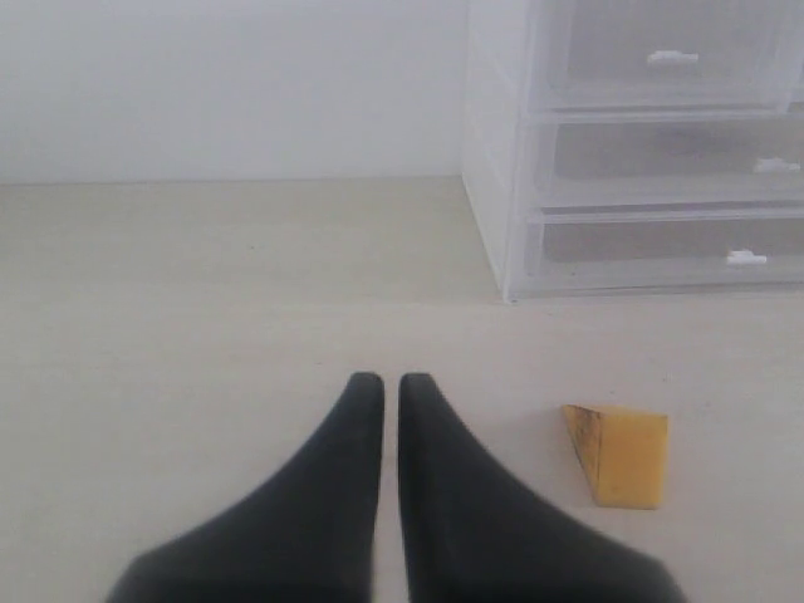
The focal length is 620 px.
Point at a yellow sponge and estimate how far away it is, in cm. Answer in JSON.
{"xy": [621, 454], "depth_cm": 31.8}
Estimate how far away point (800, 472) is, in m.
0.343
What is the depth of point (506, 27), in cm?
43.4
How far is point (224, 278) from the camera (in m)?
0.512
